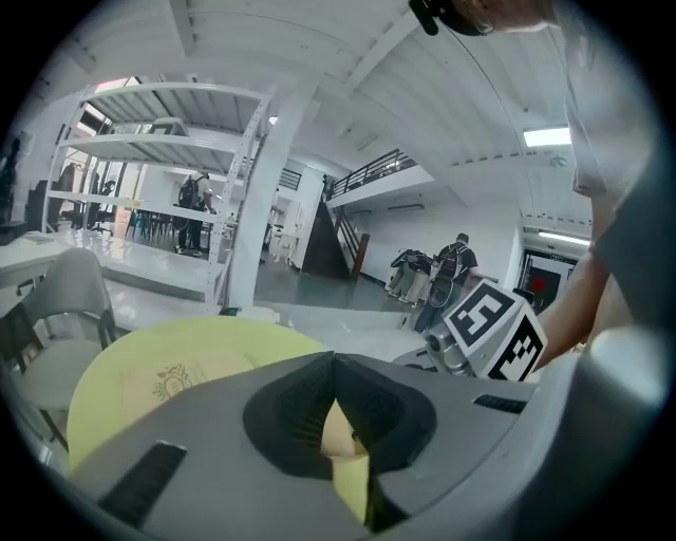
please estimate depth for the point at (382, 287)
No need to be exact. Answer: Around 14 feet.
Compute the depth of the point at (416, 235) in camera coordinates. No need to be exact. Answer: Around 13 feet.
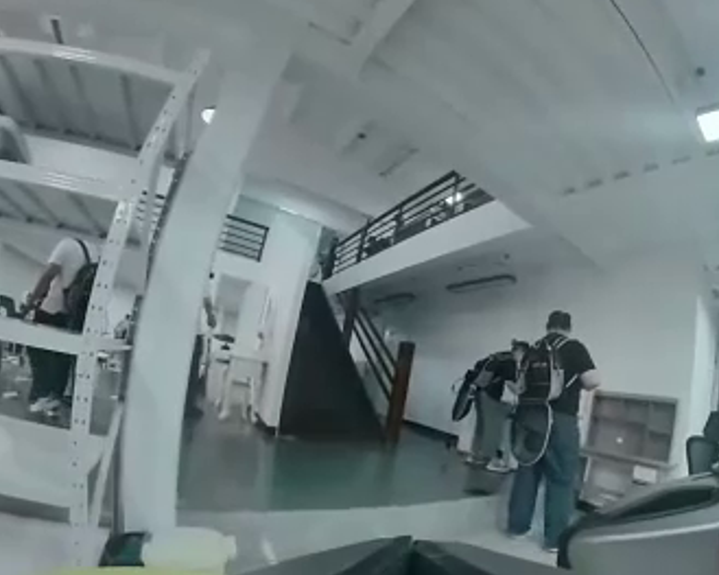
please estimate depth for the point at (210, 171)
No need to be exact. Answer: Around 5 feet.
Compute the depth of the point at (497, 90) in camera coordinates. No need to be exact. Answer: Around 6 feet.
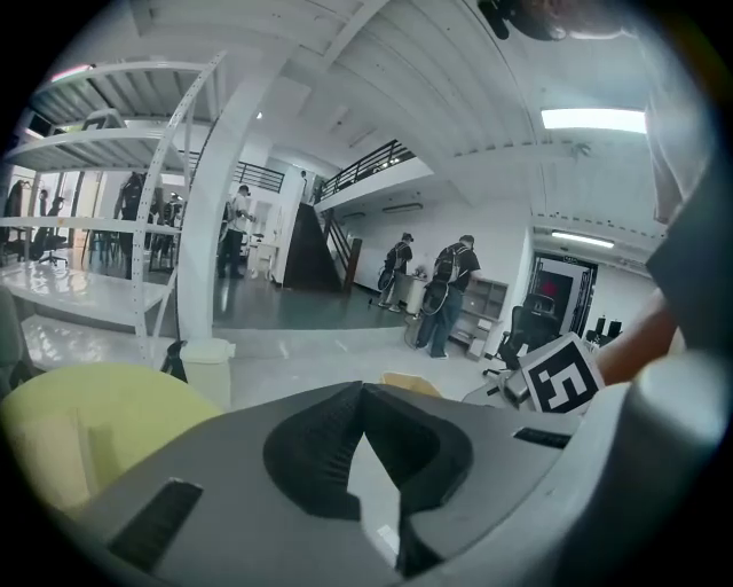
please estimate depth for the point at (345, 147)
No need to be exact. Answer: Around 19 feet.
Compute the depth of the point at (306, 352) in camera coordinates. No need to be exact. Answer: Around 5 feet.
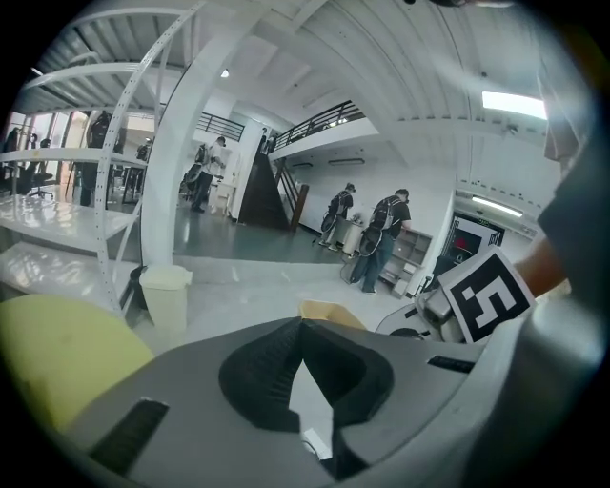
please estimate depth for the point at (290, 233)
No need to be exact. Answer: Around 12 feet.
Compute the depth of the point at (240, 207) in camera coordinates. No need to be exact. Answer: Around 9 feet.
